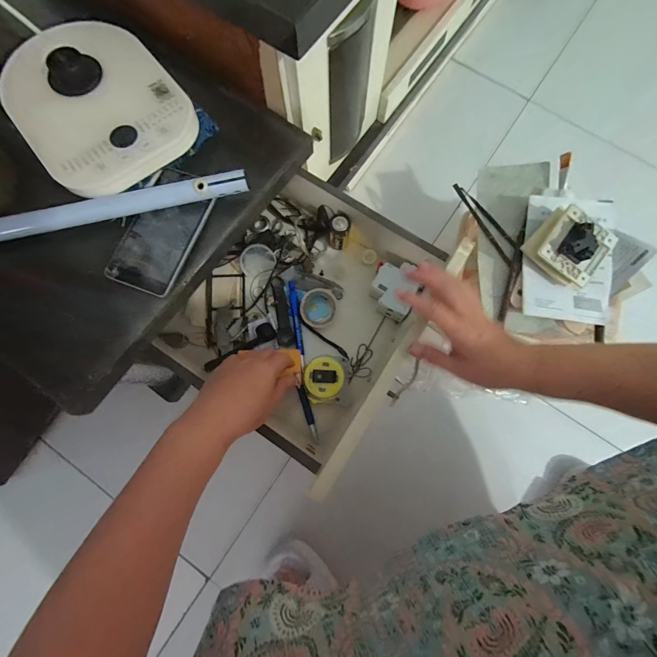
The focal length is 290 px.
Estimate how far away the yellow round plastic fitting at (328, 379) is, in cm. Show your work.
Opposite edges: (325, 356), (325, 403)
Physical size parallel to the image plane ≈ 6.7 cm
Size in the image = 403 - 356 = 47 px
Distance = focal length × physical size / size in the image = 290 × 6.7 / 47 = 41.3 cm
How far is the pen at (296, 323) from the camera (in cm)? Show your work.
Opposite edges: (291, 280), (302, 361)
Physical size parallel to the image plane ≈ 12.3 cm
Size in the image = √((302 - 291)² + (361 - 280)²) = 82 px
Distance = focal length × physical size / size in the image = 290 × 12.3 / 82 = 43.5 cm
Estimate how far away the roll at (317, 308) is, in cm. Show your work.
Opposite edges: (317, 288), (317, 328)
Physical size parallel to the image plane ≈ 6.1 cm
Size in the image = 328 - 288 = 40 px
Distance = focal length × physical size / size in the image = 290 × 6.1 / 40 = 44.2 cm
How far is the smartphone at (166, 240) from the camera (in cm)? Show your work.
Opposite edges: (187, 173), (129, 287)
Physical size parallel to the image plane ≈ 13.8 cm
Size in the image = √((187 - 129)² + (287 - 173)²) = 128 px
Distance = focal length × physical size / size in the image = 290 × 13.8 / 128 = 31.3 cm
